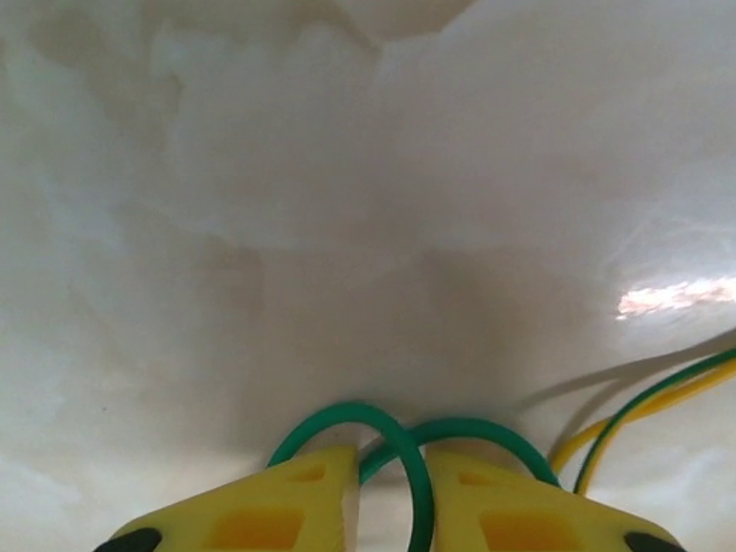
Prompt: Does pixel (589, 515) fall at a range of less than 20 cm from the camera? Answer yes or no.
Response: Yes.

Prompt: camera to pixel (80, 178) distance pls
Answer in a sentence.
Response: Measured from the camera, pixel (80, 178) is 8.3 cm away.

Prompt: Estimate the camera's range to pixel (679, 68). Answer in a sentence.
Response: Pixel (679, 68) has a depth from the camera of 6.5 cm.

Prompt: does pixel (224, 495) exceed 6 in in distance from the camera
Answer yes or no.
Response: No.

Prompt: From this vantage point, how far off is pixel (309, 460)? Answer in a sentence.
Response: Pixel (309, 460) is at a depth of 8.5 cm.

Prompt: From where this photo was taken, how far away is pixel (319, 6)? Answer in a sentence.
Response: Along the camera's viewing axis, pixel (319, 6) is 6.8 cm out.

